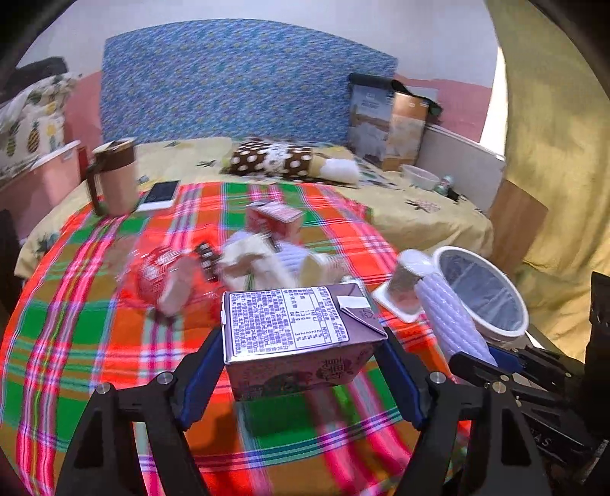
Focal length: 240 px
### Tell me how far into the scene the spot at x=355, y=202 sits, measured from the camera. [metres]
0.634

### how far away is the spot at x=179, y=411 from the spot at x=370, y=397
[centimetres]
16.0

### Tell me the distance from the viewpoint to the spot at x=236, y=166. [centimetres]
74.0

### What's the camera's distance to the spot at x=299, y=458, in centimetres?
12.5

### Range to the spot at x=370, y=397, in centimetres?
17.0

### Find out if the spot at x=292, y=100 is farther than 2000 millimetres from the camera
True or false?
False

